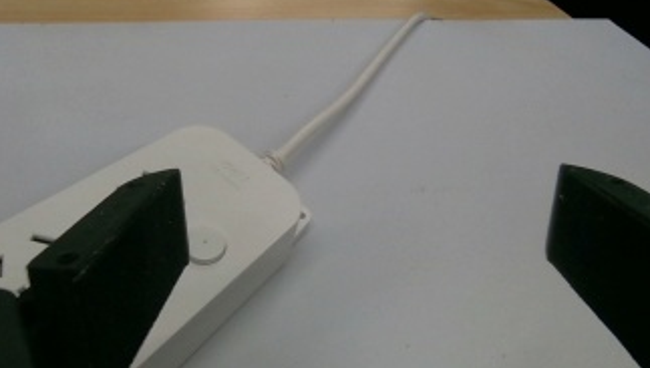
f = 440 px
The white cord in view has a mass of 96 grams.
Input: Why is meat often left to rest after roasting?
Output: So it keeps its juices when cut
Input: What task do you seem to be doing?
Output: Possibly reaching for the power strip or its button
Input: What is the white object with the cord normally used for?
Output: Powering several electrical devices
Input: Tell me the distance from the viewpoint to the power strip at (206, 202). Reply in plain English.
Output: 16.4 centimeters or so.
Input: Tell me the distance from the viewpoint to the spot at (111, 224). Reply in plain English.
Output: Roughly 7.3 centimeters from the viewpoint.
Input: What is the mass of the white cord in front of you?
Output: The white cord has a mass of 96 grams.
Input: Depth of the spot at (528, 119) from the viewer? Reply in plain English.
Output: Approximately 32.4 centimeters.
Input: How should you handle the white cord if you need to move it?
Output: Gently, without yanking or kinking it
